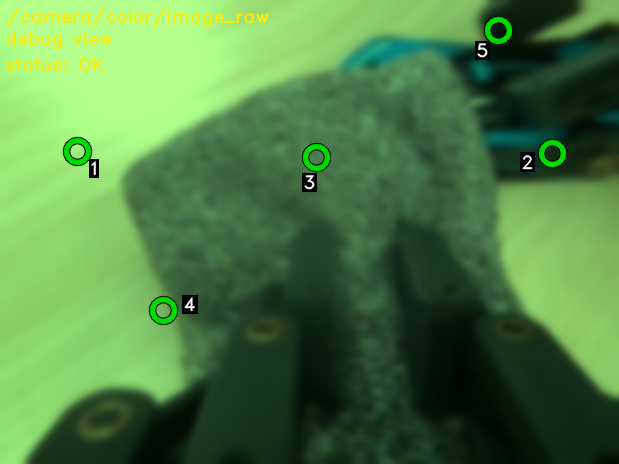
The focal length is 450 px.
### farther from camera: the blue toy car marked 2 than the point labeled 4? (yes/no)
Yes

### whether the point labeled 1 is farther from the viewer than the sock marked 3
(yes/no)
Yes

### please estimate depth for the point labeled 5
19.4 cm

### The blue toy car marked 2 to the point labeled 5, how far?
6.1 cm

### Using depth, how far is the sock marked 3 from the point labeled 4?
8.6 cm

